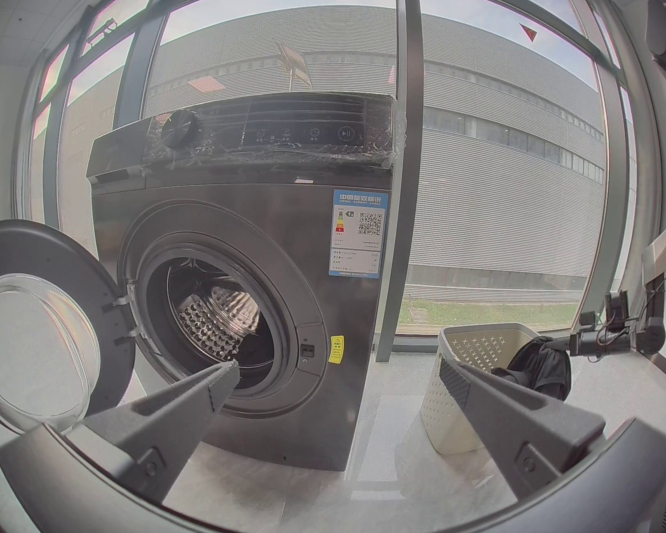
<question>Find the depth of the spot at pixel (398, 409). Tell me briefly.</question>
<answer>Roughly 734 millimetres from the viewpoint.</answer>
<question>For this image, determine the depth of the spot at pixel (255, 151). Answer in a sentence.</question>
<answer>The camera is 232 millimetres from the spot at pixel (255, 151).</answer>
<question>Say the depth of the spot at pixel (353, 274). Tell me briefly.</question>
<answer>About 279 millimetres.</answer>
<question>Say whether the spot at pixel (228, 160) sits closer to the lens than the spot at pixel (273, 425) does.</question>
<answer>yes</answer>
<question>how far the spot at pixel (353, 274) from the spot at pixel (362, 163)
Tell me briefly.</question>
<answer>Looks like 139 millimetres.</answer>
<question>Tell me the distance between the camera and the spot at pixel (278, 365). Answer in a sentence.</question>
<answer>Its depth is about 348 millimetres.</answer>
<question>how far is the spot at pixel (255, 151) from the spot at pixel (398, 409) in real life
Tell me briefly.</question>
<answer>About 931 millimetres.</answer>
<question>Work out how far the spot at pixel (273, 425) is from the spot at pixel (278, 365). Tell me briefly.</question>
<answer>About 191 millimetres.</answer>
